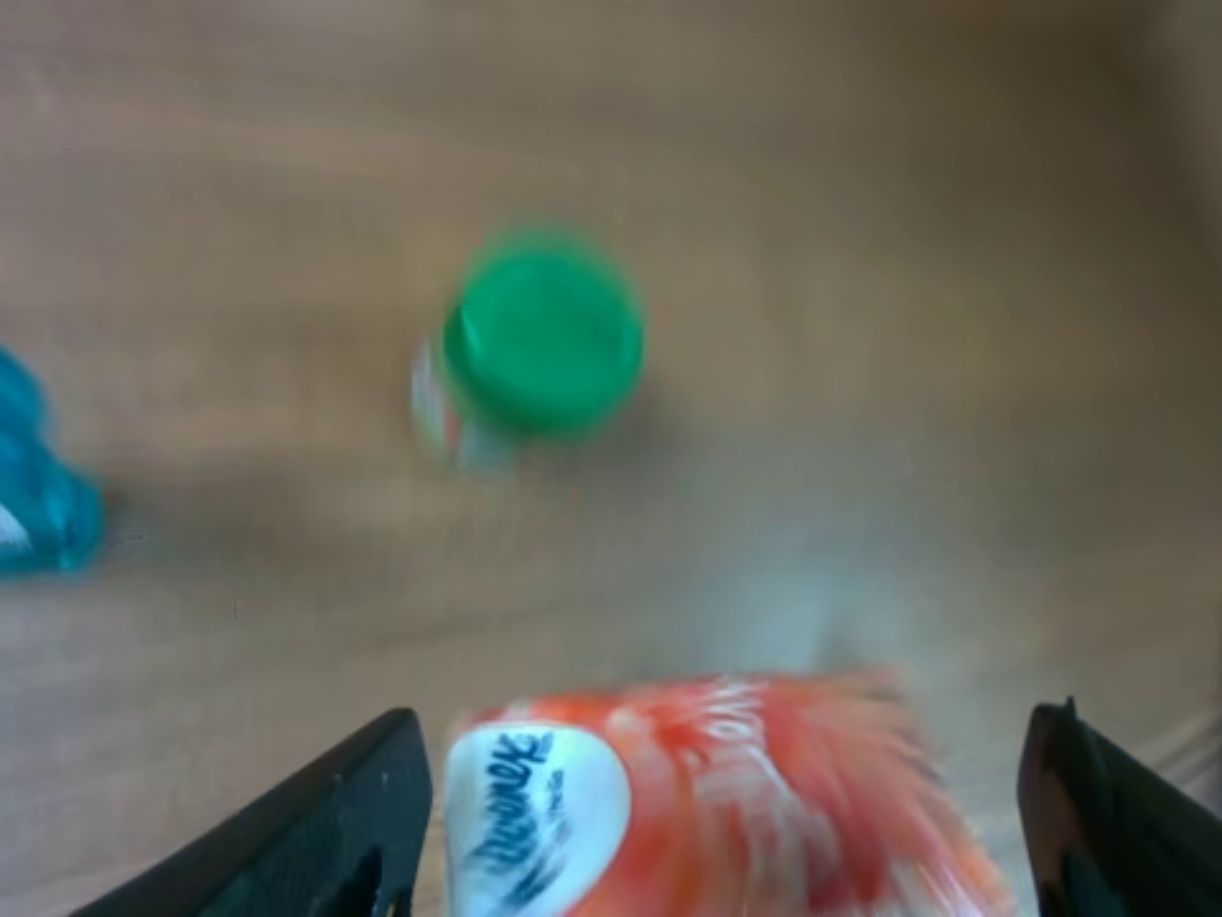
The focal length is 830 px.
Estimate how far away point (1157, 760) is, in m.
0.533
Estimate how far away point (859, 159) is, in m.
0.560
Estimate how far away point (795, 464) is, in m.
0.444
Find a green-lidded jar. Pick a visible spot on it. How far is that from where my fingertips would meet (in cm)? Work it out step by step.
Where the fingertips would meet: pixel (720, 753), depth ≈ 9.5 cm
Green-lidded jar: pixel (533, 357), depth ≈ 28.4 cm
Forward = object depth - fingertip depth = 28.4 - 9.5 = 18.9 cm
Right of the fingertips ≈ -6.6 cm
Down from the fingertips ≈ -6.9 cm
Distance = sqrt(forward^2 + right^2 + down^2) = sqrt(18.9^2 + (-6.6)^2 + (-6.9)^2) = 21.2 cm
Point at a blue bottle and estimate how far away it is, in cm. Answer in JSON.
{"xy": [6, 510], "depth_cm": 19.5}
